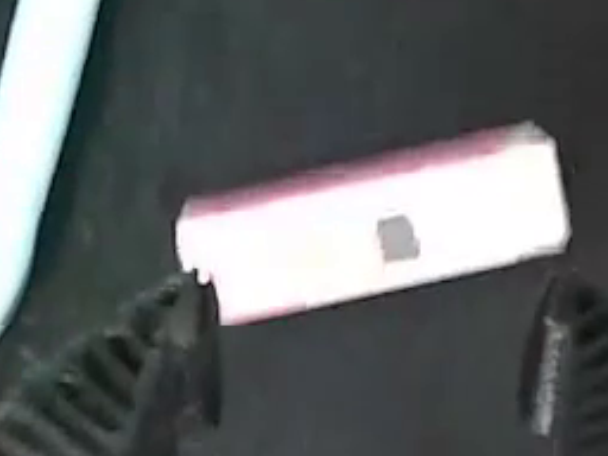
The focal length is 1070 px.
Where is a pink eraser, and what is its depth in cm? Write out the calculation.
Pixel: (371, 224)
Opposite edges: (358, 166), (386, 293)
Size in pixels = sqrt((386 - 358)**2 + (293 - 166)**2) = 130 px
True size ~ 2.0 cm
Distance = focal length * true size / size in pixels = 1070 * 2.0 / 130 = 16.5 cm
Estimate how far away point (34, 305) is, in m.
0.179
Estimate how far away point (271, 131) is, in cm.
17.3
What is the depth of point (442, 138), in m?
0.173
